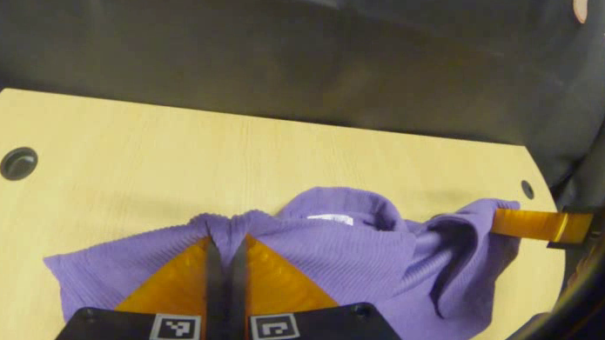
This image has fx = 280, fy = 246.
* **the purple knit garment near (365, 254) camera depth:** 17.7 cm
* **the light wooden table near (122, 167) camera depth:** 28.2 cm
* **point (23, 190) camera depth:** 20.5 cm
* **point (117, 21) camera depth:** 24.9 cm
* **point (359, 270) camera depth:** 16.7 cm
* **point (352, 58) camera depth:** 33.8 cm
